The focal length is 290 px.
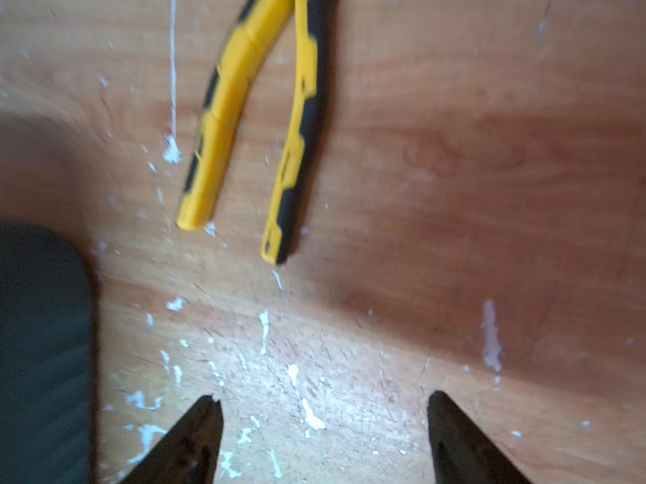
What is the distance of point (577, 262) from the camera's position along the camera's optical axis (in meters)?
0.114

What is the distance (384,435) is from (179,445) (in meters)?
0.099

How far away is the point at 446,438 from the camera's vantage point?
0.269 ft

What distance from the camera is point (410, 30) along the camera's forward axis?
0.124 metres

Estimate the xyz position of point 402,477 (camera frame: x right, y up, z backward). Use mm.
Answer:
(37, -102, -135)

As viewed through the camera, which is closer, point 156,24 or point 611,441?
point 611,441

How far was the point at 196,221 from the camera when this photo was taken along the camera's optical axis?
0.141 metres

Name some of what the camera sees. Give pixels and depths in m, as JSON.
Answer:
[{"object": "box", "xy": [13, 349], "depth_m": 0.125}]

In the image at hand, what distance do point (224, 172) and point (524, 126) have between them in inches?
5.23

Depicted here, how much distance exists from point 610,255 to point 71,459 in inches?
10.73

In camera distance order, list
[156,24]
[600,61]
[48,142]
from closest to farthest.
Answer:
[600,61] < [156,24] < [48,142]

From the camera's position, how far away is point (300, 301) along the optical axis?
0.470ft

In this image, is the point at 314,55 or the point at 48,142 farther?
the point at 48,142

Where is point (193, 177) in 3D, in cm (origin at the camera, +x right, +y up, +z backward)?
(-6.0, 2.8, -13.5)

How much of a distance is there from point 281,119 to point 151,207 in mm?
86

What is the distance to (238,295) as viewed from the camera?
151 mm

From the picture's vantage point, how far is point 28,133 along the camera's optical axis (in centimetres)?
18.1

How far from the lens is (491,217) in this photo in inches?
4.75
